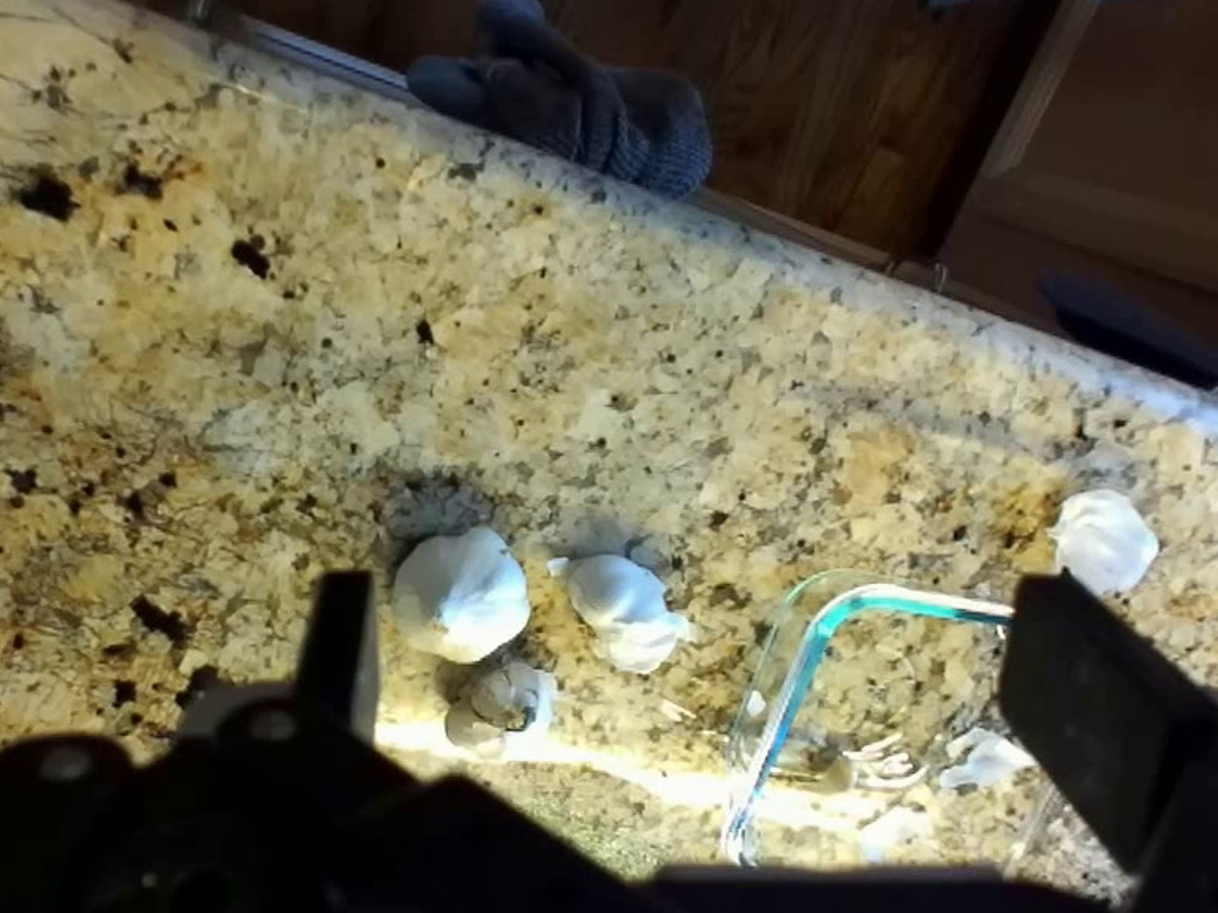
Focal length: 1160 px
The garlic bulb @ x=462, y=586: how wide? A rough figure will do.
Roughly 6cm.

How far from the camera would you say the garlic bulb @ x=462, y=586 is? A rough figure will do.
Roughly 50cm.

